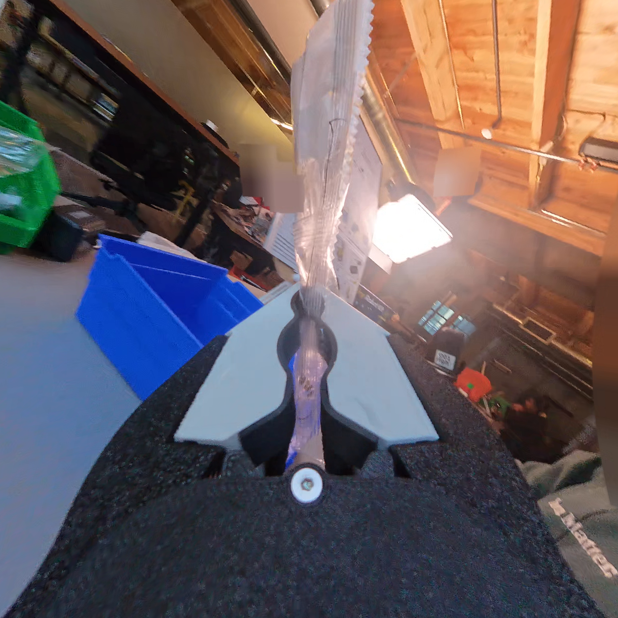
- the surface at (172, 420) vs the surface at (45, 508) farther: the surface at (45, 508)
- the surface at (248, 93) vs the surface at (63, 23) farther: the surface at (248, 93)
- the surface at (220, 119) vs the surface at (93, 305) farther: the surface at (220, 119)
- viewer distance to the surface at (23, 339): 25.6cm
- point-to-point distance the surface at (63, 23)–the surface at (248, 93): 290.7cm
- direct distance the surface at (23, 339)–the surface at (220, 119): 401.9cm
